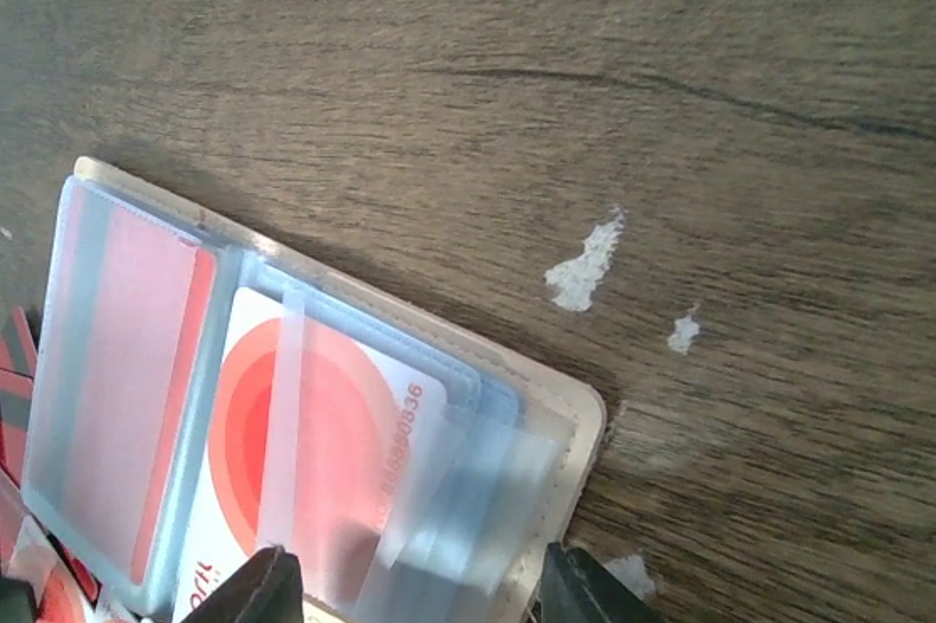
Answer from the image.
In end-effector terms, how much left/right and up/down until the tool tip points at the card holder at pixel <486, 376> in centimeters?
Right 1.0 centimeters, up 2.6 centimeters
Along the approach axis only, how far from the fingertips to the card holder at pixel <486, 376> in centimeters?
1.7 centimeters
